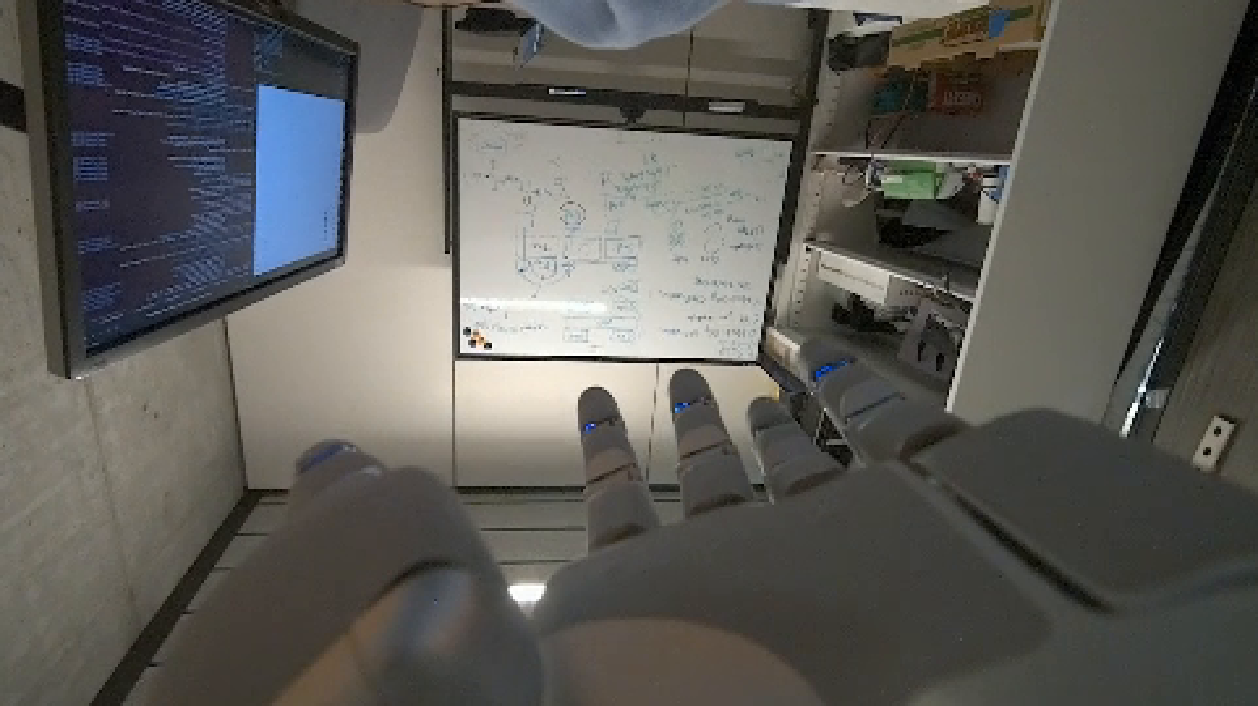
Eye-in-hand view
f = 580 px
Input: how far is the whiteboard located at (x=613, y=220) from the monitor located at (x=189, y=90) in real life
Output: roughly 1.52 m
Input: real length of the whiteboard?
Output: roughly 1.13 m
